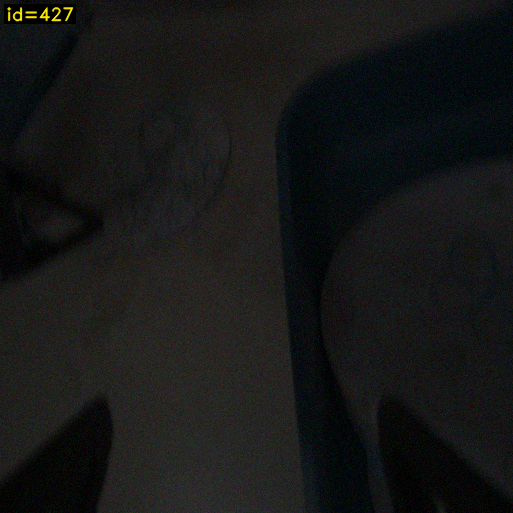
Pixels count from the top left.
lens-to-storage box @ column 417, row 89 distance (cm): 21
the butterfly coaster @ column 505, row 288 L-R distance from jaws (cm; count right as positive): 14
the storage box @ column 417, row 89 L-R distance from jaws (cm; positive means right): 13
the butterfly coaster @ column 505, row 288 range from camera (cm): 16
